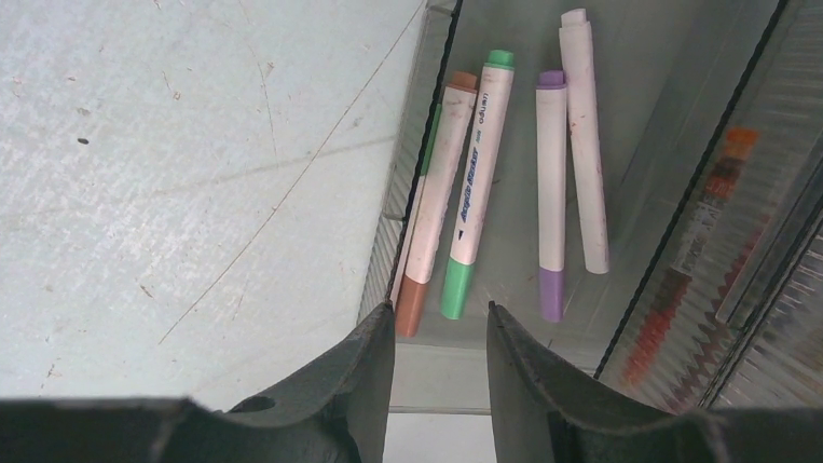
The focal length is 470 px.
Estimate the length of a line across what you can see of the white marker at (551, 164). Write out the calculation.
Real span ≈ 12.1 cm
Opposite edges: (551, 71), (551, 321)
Span in pixels = 321 - 71 = 250 px
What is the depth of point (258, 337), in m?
0.226
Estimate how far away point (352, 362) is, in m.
0.095
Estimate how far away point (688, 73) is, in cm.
21.8
